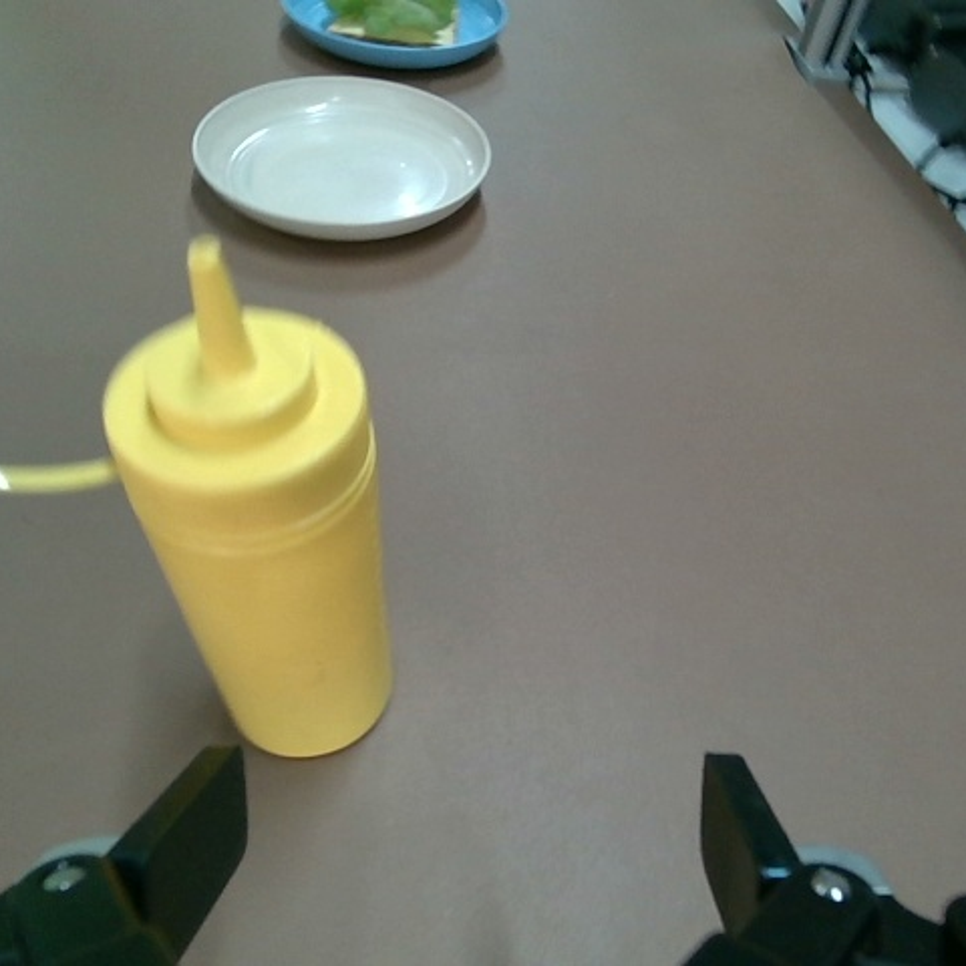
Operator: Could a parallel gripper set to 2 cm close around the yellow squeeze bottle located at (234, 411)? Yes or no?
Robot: No
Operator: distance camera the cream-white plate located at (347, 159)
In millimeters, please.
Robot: 552
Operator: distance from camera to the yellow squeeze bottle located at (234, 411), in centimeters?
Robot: 16.8
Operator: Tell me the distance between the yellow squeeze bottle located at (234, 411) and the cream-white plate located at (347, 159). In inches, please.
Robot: 17.6
